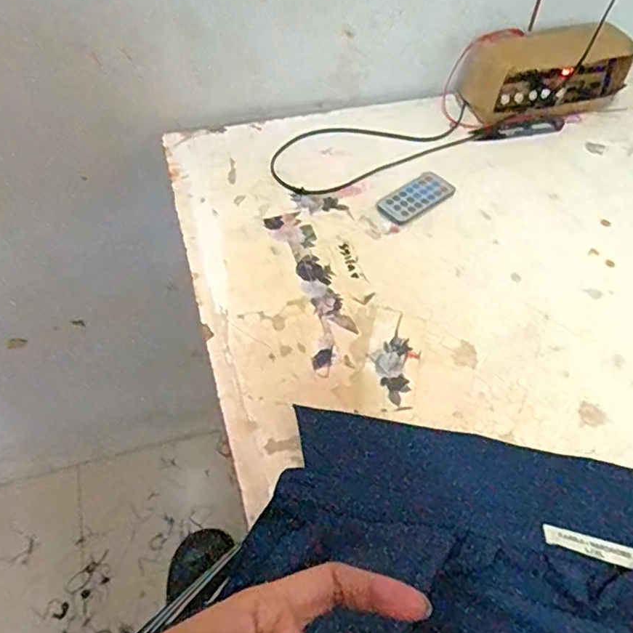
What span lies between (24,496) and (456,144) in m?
1.014

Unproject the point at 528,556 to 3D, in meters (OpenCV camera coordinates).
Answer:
(0.139, 0.156, 0.383)

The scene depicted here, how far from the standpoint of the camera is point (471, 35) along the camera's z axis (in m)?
0.661

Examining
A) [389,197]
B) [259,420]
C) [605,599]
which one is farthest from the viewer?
[389,197]

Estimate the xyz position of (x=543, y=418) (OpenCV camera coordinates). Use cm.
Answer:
(17.8, 8.0, 45.4)

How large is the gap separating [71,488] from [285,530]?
87.0 centimetres

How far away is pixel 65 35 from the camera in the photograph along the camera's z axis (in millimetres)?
539

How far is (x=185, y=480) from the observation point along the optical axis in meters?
1.167

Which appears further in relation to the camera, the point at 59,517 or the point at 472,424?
the point at 59,517

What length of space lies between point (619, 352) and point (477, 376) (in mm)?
128

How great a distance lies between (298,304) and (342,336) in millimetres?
52

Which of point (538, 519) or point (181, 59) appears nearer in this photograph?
point (538, 519)

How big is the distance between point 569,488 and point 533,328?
5.61 inches

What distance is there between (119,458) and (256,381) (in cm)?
81.3

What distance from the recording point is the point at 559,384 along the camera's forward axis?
0.472 m

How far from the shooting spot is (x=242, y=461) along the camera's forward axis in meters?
0.430

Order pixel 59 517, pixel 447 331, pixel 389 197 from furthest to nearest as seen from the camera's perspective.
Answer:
pixel 59 517 > pixel 389 197 > pixel 447 331

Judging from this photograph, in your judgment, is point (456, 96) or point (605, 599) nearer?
point (605, 599)

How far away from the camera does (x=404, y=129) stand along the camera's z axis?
2.207ft

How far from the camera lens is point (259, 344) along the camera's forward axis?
19.21 inches

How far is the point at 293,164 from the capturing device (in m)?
0.618

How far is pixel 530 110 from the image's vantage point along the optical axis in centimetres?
66.9

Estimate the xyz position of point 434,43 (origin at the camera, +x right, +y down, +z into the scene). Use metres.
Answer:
(0.137, -0.317, 0.654)
